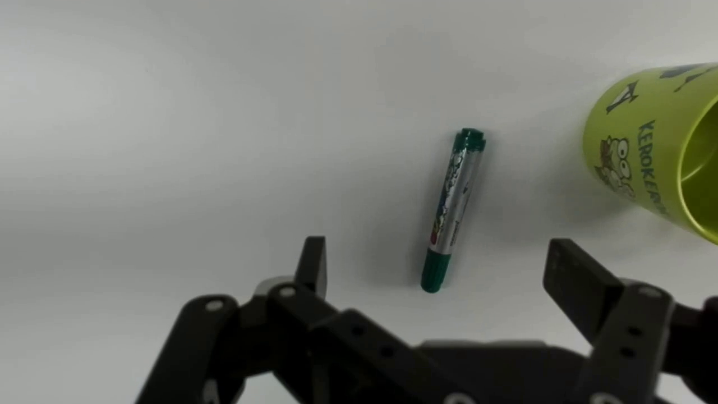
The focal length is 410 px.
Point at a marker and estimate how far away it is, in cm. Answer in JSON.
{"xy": [456, 197], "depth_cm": 27.5}
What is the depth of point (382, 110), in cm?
27.8
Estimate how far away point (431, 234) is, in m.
0.293
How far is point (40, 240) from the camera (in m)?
0.327
